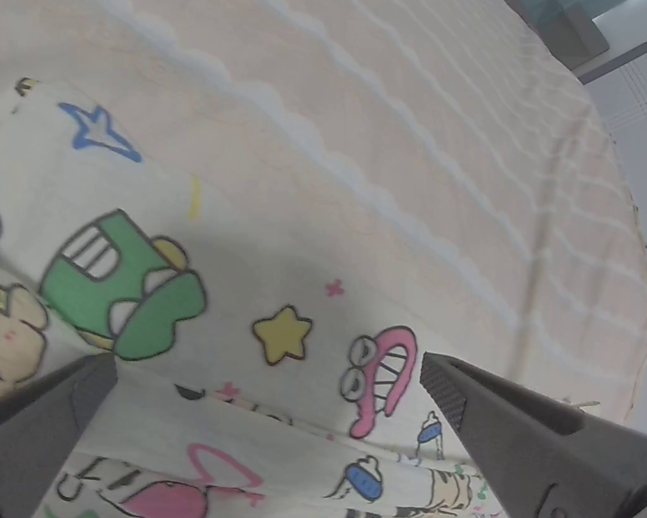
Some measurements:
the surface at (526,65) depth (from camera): 22 in
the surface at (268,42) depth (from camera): 6 in
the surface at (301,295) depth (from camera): 5 in
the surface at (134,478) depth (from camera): 3 in
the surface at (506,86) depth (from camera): 17 in
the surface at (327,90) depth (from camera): 7 in
